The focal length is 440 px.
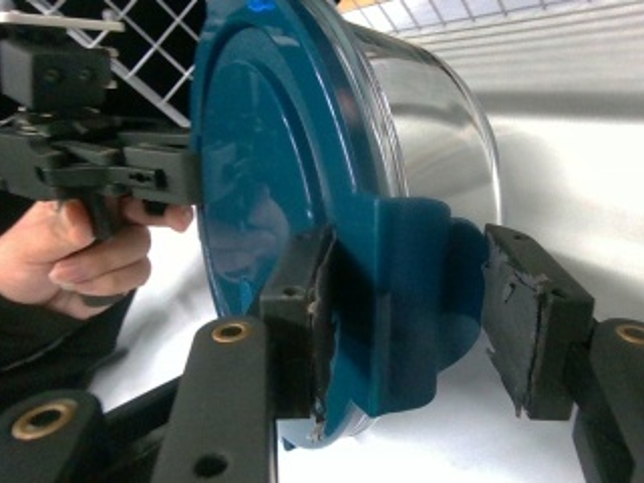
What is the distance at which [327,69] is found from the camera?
90mm

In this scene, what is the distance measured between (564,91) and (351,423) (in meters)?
0.17

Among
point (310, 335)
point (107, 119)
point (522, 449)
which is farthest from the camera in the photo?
point (107, 119)

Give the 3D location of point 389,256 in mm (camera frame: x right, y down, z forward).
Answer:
(13, 3, 85)

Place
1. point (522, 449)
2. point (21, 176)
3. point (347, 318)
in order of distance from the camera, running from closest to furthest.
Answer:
1. point (347, 318)
2. point (522, 449)
3. point (21, 176)

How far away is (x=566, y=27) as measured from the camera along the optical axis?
0.21 m

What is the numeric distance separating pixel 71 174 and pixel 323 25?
16.2cm

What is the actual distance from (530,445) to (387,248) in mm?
98

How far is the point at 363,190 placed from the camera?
0.09 m

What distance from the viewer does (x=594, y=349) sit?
0.06 m

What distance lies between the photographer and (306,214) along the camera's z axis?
109mm

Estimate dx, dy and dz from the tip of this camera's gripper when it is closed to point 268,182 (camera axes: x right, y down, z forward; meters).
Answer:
(-0.036, -0.025, 0.029)

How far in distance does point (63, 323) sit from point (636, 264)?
342 millimetres

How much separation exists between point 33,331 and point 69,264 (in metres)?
0.09

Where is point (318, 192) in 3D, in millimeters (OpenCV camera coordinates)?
(0, -12, 104)

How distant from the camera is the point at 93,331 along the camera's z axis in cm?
35.1

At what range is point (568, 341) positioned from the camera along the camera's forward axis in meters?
0.07

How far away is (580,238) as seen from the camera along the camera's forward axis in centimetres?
14.7

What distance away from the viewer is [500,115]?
0.686 feet

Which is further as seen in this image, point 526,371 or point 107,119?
point 107,119

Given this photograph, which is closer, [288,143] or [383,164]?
[383,164]

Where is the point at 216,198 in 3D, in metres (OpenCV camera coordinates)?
(-0.045, -0.019, 0.196)

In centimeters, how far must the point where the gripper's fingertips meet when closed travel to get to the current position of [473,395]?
7.6

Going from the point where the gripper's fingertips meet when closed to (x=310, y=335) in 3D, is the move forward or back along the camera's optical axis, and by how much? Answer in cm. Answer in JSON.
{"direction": "back", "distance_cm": 4.0}

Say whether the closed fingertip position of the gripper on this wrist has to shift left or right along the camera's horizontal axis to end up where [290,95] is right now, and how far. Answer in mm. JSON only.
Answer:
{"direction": "left", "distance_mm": 27}

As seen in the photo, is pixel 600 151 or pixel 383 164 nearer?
pixel 383 164

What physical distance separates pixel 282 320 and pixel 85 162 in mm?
188
